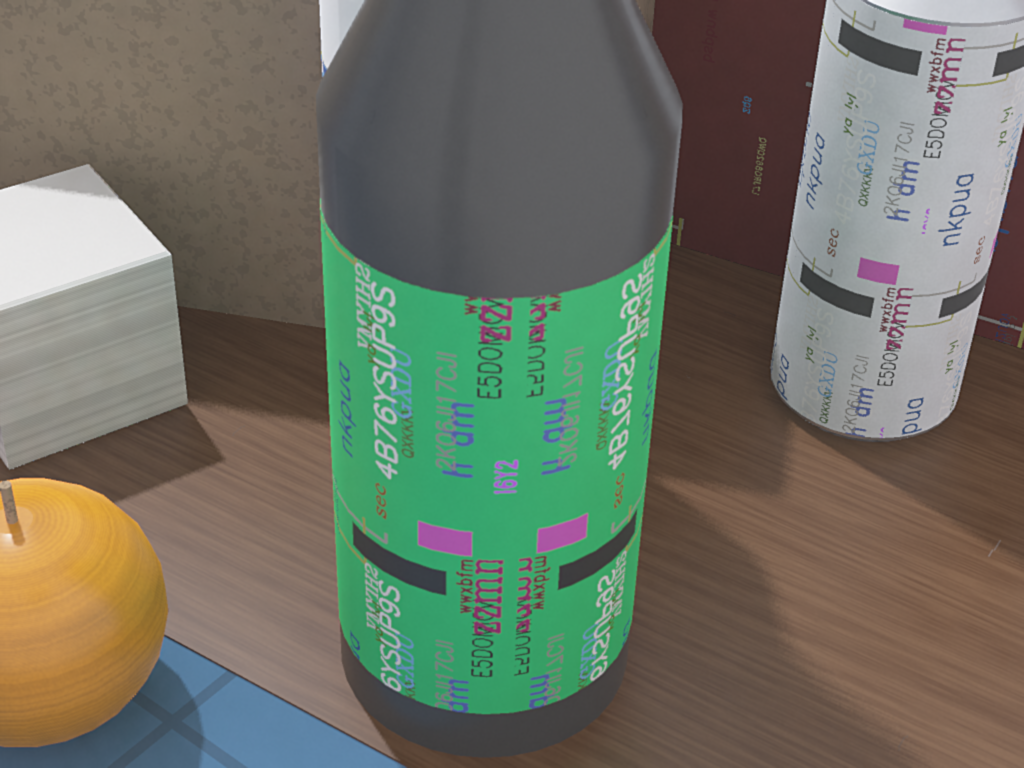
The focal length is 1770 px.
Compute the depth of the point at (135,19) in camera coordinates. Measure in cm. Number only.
47.2
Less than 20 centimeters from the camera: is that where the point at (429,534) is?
no
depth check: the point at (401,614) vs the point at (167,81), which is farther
point at (167,81)
